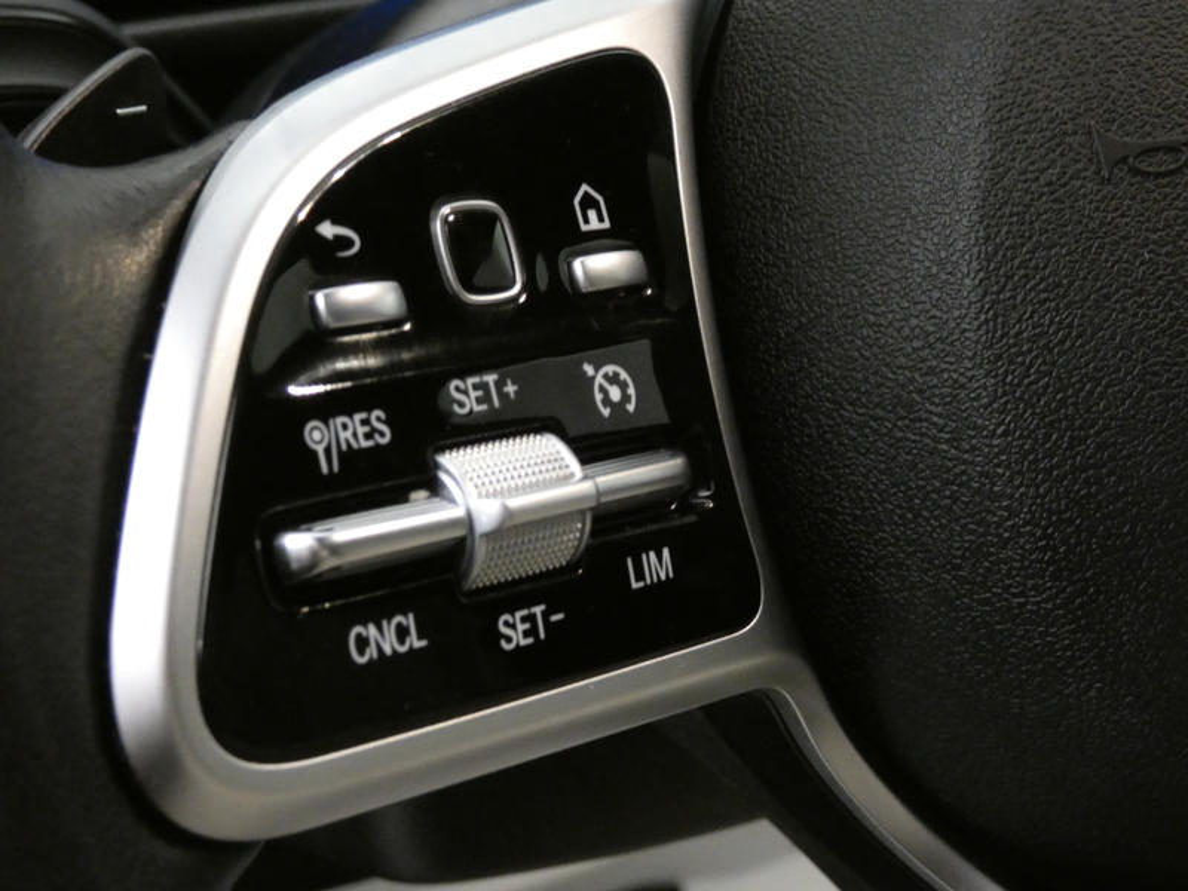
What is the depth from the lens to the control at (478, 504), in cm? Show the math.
Opposite edges: (271, 557), (690, 474)
Physical size parallel to the image plane ≈ 3.9 cm
Apparent size = √((690 − 271)² + (557 − 474)²) = 427 px
Focal length ≈ 2470 px
Distance = focal length × physical size / apparent size = 2470 × 3.9 / 427 = 22.6 cm
